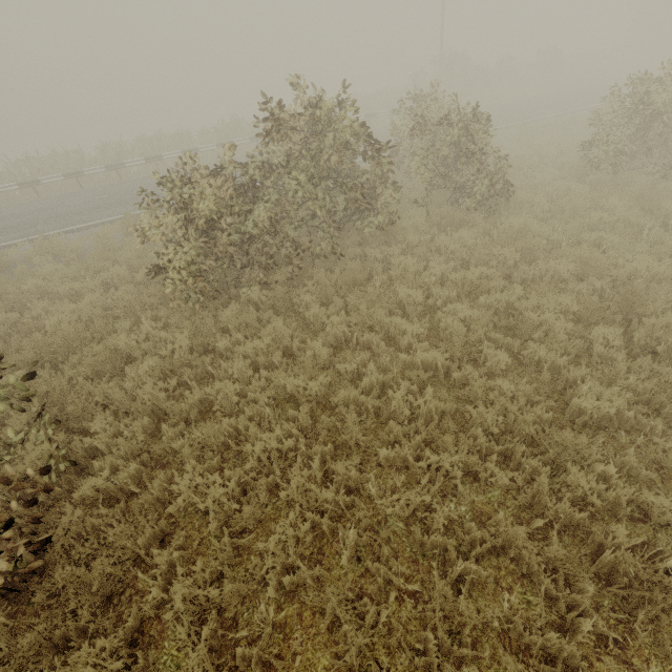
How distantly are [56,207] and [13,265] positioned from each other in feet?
18.7

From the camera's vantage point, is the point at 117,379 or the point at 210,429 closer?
the point at 210,429

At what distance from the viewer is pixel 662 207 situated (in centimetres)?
846

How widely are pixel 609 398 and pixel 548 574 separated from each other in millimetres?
2482

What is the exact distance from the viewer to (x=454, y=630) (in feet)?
9.98

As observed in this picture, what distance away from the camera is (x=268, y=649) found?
3078 millimetres

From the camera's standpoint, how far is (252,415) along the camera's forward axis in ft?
16.2

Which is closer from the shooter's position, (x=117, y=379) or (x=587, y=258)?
(x=117, y=379)

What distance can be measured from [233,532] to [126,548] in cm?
111

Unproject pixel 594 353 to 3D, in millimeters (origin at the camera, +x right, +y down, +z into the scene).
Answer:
(4005, 268, 5199)

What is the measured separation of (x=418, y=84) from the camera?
1154 inches

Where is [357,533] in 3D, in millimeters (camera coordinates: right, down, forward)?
(239, 2201, 3736)

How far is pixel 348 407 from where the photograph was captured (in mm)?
5039

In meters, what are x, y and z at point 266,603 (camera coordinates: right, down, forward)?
(-0.70, 2.66, 3.35)

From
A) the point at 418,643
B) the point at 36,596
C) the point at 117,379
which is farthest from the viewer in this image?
the point at 117,379

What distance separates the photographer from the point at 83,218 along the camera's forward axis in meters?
13.3

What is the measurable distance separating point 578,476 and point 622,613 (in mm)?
1139

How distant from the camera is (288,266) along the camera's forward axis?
7.64 meters

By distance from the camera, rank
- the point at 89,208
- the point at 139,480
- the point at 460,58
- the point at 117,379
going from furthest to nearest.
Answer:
the point at 460,58 > the point at 89,208 > the point at 117,379 > the point at 139,480

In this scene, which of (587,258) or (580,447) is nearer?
(580,447)
